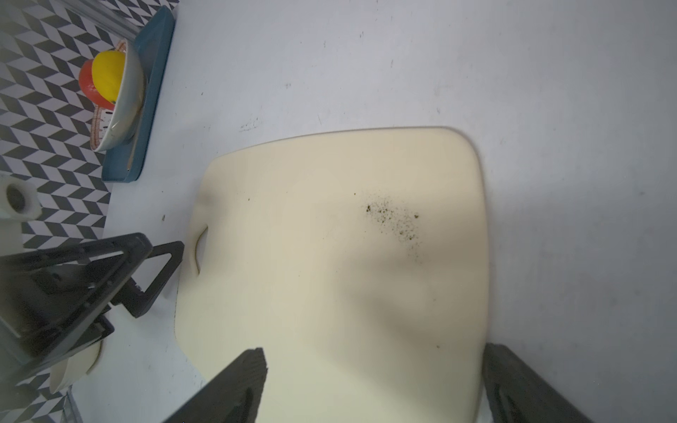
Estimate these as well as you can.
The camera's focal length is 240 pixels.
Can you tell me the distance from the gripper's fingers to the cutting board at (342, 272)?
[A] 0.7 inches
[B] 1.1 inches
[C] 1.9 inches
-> C
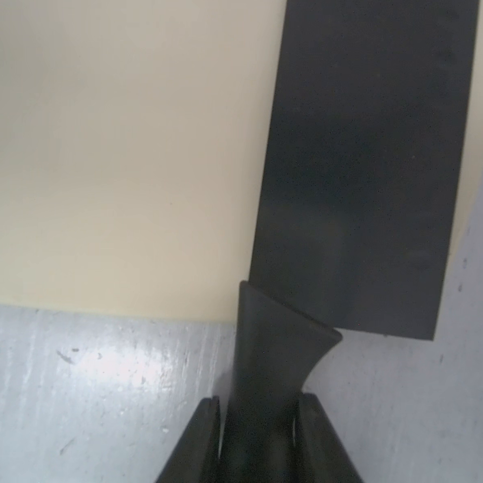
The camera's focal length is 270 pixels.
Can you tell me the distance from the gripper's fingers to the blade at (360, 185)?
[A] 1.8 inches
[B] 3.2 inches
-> B
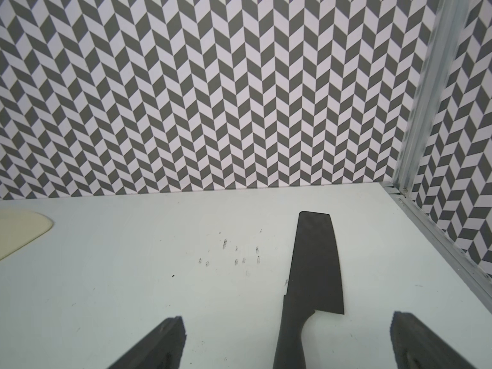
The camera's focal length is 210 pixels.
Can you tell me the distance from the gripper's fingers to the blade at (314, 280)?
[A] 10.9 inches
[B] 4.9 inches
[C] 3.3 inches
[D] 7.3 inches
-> D
